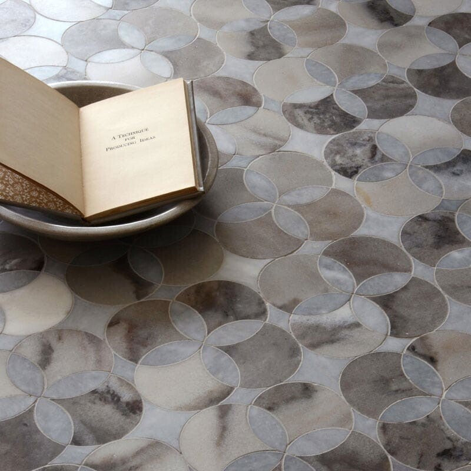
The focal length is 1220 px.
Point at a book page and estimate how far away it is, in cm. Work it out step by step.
Location: (136, 147)
Opposite edges: (86, 216), (183, 81)
Apparent size = √((183 − 86)² + (216 − 81)²) = 166 px
Real size ≈ 21.2 cm
Distance = focal length × real size ÷ apparent size = 1220 × 21.2 ÷ 166 = 155.8 cm
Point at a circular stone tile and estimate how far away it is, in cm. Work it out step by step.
Location: (65, 354)
Opposite edges: (14, 351), (112, 355)
Apparent size = √((112 − 14)² + (355 − 351)²) = 98 px
Real size ≈ 11.5 cm
Distance = focal length × real size ÷ apparent size = 1220 × 11.5 ÷ 98 = 143.2 cm
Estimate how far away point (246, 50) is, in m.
1.830
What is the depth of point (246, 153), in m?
1.669
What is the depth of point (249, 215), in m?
1.588
